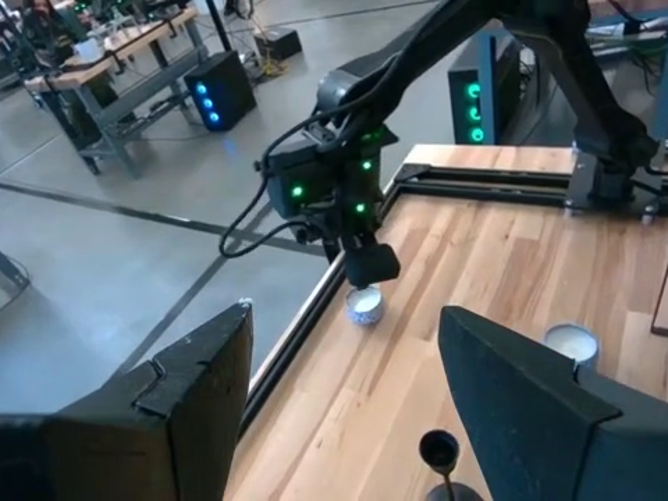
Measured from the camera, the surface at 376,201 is 54.4 cm away.
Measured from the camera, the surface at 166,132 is 404.9 cm away.
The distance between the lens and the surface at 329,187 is 51.0 cm.
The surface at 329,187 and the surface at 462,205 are 44.3 cm apart.
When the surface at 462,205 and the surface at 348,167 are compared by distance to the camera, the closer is the surface at 348,167.
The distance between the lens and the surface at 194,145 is 371.2 cm.
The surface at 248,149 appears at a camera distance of 339.1 cm.
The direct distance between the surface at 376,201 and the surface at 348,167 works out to 6.3 cm.
